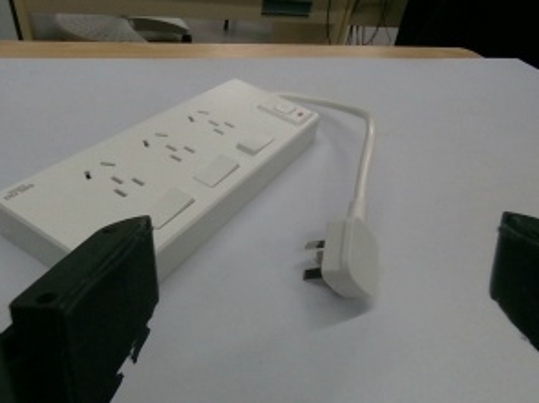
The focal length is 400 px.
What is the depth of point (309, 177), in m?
0.30
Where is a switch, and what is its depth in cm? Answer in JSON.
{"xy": [223, 166], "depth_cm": 24.3}
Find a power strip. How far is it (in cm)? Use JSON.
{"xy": [183, 168], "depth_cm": 23.5}
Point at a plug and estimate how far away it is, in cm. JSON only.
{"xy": [348, 250], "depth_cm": 19.5}
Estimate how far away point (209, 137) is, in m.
0.27
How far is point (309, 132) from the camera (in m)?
0.31
